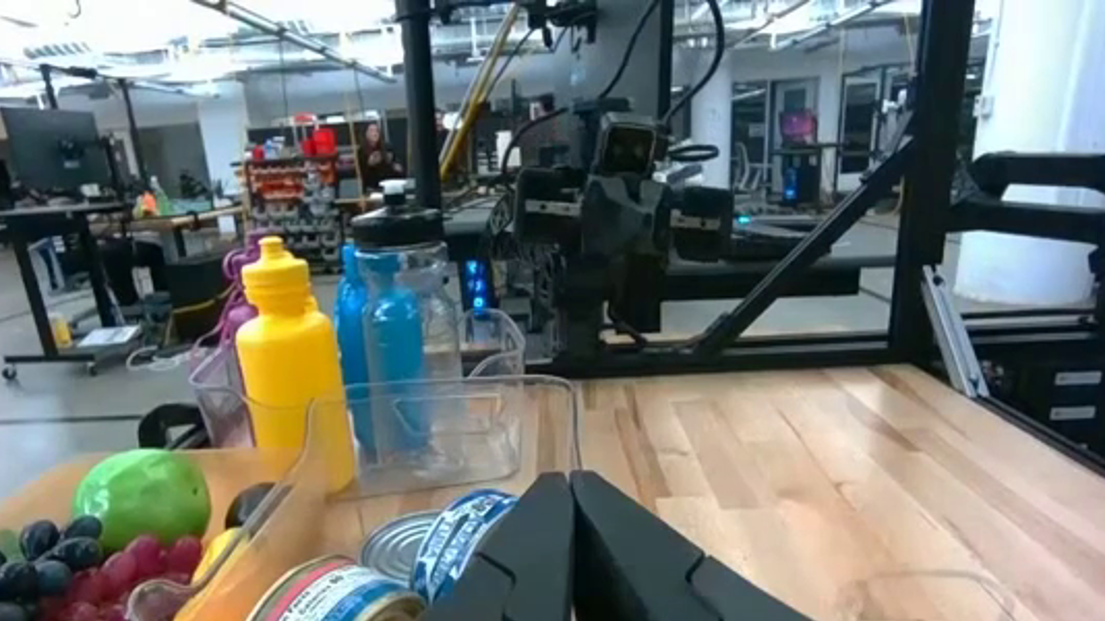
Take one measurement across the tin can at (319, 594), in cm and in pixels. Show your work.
Actual span ≈ 5.9 cm
Opposite edges: (263, 596), (411, 592)
Span in the image = √((411 - 263)² + (596 - 592)²) = 148 px
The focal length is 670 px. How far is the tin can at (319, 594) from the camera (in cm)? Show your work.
Distance from the camera = focal length · actual span / span in the image = 670 · 5.9 / 148 = 26.7 cm
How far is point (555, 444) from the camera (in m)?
0.596
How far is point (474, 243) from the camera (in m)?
1.114
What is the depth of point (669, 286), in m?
1.050
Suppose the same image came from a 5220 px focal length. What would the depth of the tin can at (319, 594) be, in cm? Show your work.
Distance from the camera = focal length · actual span / span in the image = 5220 · 5.9 / 148 = 208.1 cm
